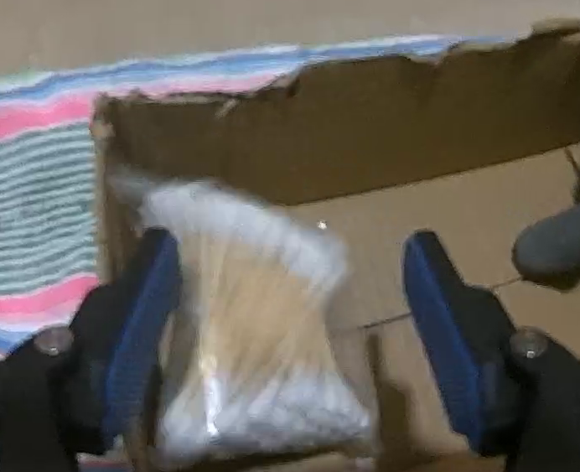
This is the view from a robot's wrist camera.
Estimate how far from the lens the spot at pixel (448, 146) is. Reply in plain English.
Relative to the camera, the spot at pixel (448, 146) sits at a depth of 194mm.
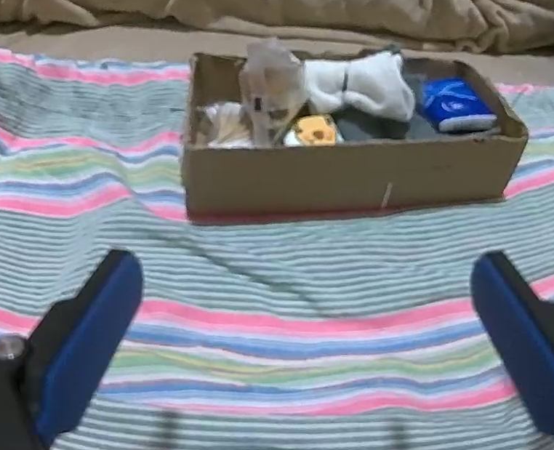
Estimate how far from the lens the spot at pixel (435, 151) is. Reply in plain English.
Relative to the camera, the spot at pixel (435, 151) sits at a depth of 286mm.
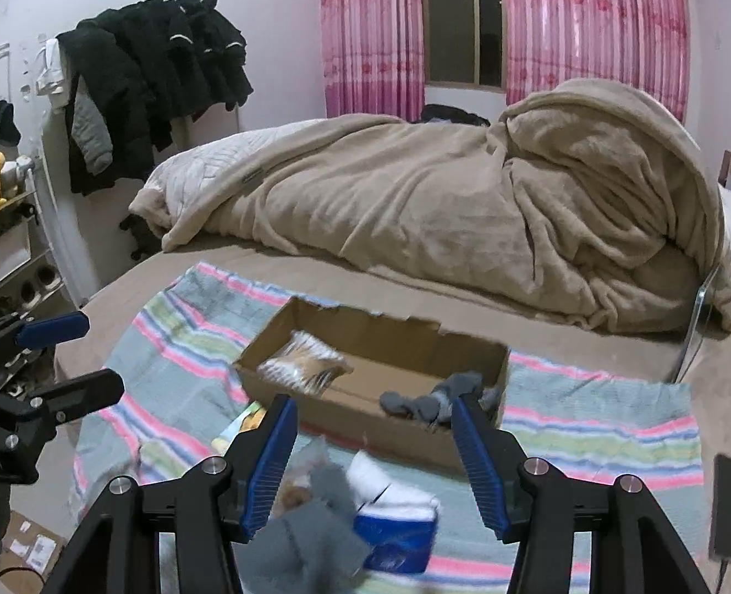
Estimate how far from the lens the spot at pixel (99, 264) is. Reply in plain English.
Relative to the camera, the spot at pixel (99, 264) sits at a depth of 1397mm.
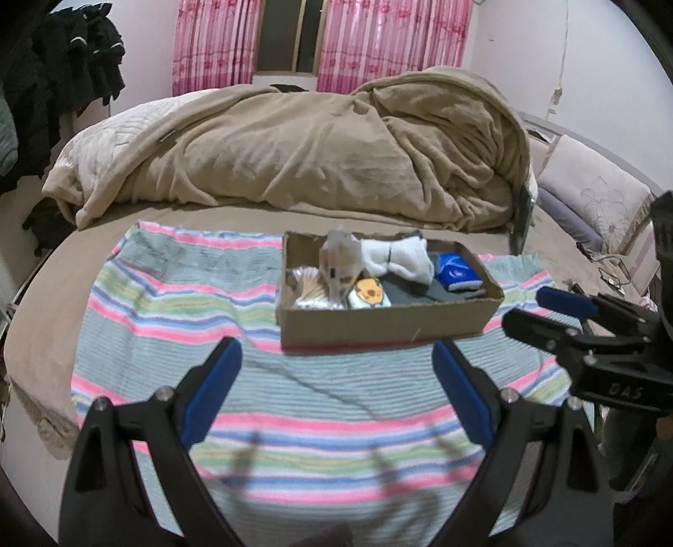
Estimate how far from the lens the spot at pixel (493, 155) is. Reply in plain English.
Relative to the camera, the spot at pixel (493, 155) sits at a depth of 510mm.
